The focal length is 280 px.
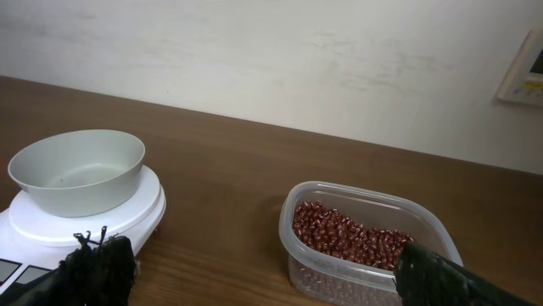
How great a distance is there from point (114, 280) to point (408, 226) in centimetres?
30.0

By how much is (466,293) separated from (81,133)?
0.383 meters

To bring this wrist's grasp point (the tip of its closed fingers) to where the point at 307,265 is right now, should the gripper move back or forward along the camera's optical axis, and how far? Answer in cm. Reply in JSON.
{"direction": "forward", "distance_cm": 13.0}

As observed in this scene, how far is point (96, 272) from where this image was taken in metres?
0.074

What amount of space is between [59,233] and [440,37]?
0.631m

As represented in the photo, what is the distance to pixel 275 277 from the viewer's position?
0.286m

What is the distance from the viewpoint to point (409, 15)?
0.492 m

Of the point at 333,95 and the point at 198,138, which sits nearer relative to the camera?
the point at 198,138

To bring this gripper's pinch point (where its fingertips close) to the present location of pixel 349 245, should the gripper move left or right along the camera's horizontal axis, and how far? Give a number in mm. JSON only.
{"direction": "right", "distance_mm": 86}

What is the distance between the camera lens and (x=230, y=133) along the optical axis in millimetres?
569

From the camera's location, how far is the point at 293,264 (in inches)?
10.36

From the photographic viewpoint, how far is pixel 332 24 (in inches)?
20.56

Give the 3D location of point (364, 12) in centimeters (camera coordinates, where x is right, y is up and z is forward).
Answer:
(17.5, 25.7, 50.3)

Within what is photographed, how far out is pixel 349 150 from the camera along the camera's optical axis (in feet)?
1.875

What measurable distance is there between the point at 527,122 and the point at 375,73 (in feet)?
1.021

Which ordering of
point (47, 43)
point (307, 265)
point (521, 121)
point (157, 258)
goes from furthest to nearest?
point (47, 43) → point (521, 121) → point (157, 258) → point (307, 265)

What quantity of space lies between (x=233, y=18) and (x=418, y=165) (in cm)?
47.2

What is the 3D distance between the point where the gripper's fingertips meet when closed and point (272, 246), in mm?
239

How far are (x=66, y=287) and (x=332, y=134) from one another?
595mm

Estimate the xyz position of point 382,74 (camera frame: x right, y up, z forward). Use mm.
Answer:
(225, 155, 545)

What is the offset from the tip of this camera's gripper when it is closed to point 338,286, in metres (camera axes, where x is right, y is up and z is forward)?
(0.062, -0.084, 0.149)

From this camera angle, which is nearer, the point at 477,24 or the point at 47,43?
the point at 477,24

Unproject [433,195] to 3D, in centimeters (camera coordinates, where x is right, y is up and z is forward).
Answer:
(27.4, -7.3, 45.6)

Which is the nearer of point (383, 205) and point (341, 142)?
point (383, 205)

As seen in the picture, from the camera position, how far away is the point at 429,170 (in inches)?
21.04

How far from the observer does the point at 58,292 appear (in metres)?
0.062

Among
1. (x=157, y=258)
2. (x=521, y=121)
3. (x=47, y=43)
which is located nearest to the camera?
(x=157, y=258)
